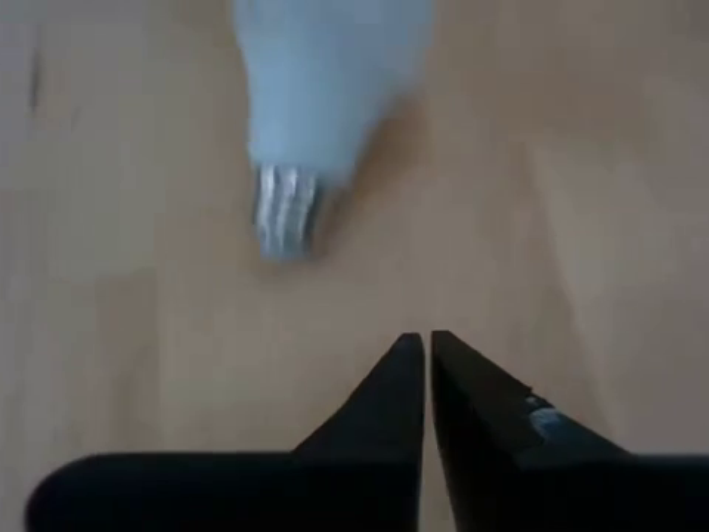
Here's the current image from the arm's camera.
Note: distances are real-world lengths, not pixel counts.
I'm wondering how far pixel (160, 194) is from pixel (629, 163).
The estimated distance from pixel (160, 194) to pixel (629, 163) is 0.162 metres.
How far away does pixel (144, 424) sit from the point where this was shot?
From the lens, pixel (144, 424) is about 0.153 metres away.
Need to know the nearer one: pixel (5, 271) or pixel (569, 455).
Looking at pixel (5, 271) and pixel (569, 455), what sits nearer the lens is pixel (569, 455).
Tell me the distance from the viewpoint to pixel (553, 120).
The z-distance from the camera to pixel (553, 120) is 0.162 metres.
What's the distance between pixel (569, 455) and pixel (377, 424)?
The segment joining pixel (569, 455) and pixel (377, 424) has a length of 0.024 metres.
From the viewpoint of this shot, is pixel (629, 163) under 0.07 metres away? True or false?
false
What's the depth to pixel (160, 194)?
Pixel (160, 194) sits 0.173 metres from the camera.
